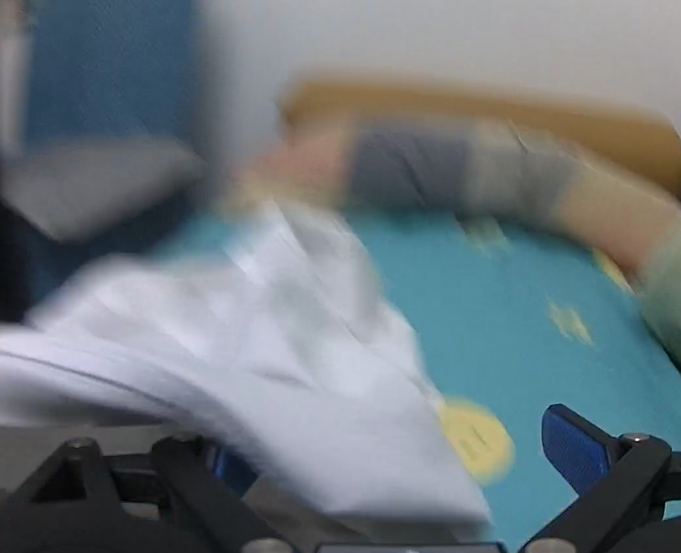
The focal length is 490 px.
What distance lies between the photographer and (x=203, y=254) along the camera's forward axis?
50.2 cm

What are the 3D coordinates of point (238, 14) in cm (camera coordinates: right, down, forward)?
(-26.4, -62.7, 102.9)

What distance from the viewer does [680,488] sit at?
7.1cm

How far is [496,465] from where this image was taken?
242 mm

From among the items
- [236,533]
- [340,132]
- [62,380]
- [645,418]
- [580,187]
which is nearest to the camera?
[236,533]

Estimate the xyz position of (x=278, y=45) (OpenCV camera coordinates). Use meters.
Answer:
(-0.156, -0.532, 1.029)

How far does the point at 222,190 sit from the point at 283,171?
1.985ft

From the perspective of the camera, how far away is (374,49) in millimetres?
977

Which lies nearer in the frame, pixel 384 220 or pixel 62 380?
pixel 62 380

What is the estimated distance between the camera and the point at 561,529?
0.057 meters

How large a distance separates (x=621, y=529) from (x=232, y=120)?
1183 mm

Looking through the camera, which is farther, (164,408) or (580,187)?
(580,187)

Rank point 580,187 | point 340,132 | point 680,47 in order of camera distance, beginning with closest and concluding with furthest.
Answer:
1. point 580,187
2. point 340,132
3. point 680,47

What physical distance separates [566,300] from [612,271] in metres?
0.129

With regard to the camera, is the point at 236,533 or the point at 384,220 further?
the point at 384,220

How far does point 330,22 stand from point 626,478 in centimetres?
109.7

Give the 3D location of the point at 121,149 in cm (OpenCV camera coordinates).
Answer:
(-44.1, -25.2, 87.6)

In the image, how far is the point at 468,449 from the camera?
25.5 centimetres

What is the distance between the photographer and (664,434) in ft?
0.862

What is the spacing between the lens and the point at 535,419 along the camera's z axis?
27.8 cm

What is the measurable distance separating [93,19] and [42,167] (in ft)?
1.602

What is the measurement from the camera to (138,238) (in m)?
0.865

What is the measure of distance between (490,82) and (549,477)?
895mm
